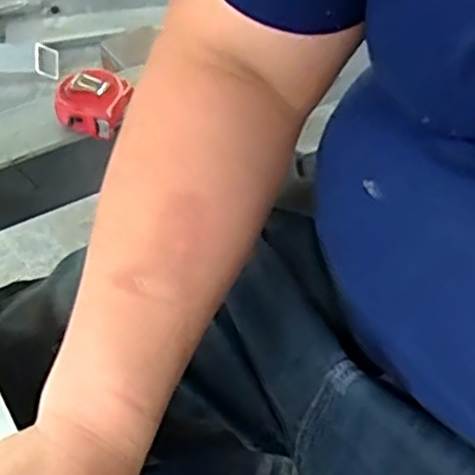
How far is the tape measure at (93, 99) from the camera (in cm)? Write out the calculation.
Opposite edges: (56, 88), (125, 113)
Actual size ≈ 7.0 cm
Size in pixels = √((125 - 56)² + (113 - 88)²) = 73 px
Focal length ≈ 690 px
Depth = focal length · actual size / size in pixels = 690 · 7.0 / 73 = 66.2 cm
